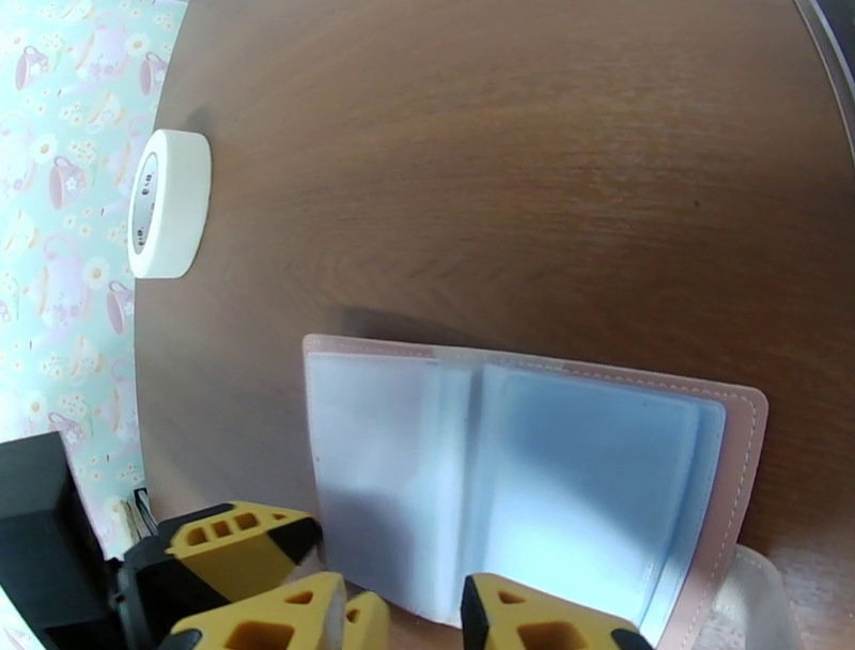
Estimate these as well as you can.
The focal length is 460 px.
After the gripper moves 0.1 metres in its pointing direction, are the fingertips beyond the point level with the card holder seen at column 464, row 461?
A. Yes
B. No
A.
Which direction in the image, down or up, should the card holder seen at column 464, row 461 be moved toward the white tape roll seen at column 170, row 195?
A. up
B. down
A.
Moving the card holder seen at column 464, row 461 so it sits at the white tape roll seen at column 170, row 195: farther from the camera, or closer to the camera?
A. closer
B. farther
B.
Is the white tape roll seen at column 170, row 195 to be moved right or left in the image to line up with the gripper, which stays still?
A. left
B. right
B.
